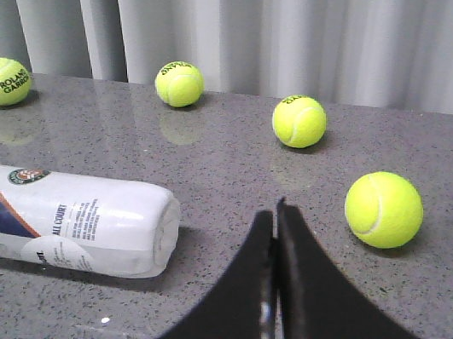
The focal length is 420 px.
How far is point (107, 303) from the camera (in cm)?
31.9
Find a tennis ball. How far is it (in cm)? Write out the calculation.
Position in the image: (384, 207)
Endpoints: (345, 209), (422, 209)
Size in the image = 422 - 345 = 77 px
Physical size ≈ 6.6 cm
Distance from the camera = focal length × physical size / size in the image = 420 × 6.6 / 77 = 36.0 cm
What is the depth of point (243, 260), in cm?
8.6
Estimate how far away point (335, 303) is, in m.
0.07
